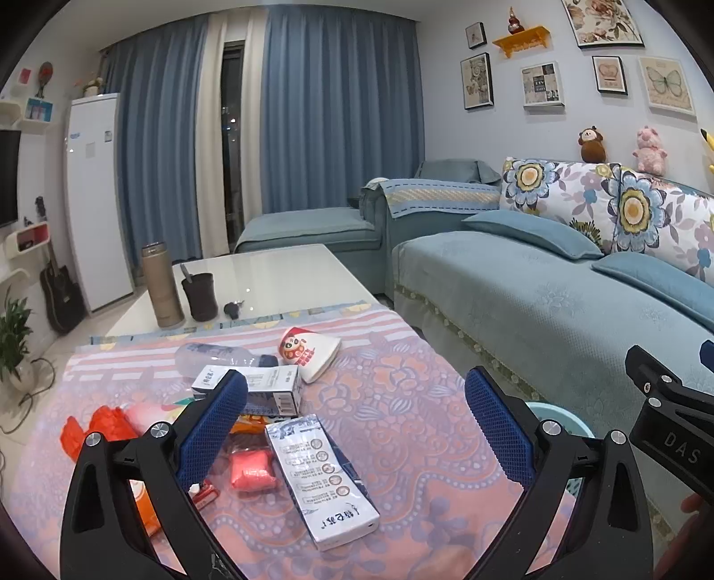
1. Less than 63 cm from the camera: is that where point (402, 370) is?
yes
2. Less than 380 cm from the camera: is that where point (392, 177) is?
yes
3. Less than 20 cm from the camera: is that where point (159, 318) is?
no
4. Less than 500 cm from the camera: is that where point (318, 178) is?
yes
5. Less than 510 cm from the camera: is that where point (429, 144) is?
yes
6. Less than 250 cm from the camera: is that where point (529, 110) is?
yes
